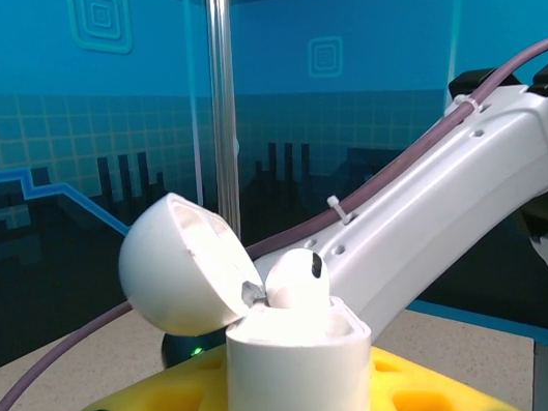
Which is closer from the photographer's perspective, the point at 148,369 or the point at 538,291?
the point at 148,369

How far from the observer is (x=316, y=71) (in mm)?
833

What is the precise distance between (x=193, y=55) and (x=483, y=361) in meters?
0.812

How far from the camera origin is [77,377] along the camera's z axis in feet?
1.943

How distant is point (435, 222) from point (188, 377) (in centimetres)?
15.2

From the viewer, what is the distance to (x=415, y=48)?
2.353 feet

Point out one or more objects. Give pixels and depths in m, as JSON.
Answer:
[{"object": "white charging case", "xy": [294, 387], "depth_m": 0.049}]

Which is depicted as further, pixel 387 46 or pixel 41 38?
pixel 387 46

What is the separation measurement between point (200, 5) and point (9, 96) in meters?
0.457

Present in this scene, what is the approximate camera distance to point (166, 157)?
86.5 cm

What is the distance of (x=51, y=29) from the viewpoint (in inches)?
25.66

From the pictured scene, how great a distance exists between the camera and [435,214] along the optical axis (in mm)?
189

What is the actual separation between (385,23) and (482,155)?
2.084 ft

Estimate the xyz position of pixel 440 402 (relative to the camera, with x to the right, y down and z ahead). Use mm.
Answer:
(27, 32, 63)

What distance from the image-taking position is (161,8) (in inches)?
32.09

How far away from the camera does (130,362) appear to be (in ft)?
2.045

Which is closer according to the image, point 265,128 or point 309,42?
point 309,42

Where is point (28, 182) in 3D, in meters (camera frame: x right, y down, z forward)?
(-0.382, -0.035, 0.645)
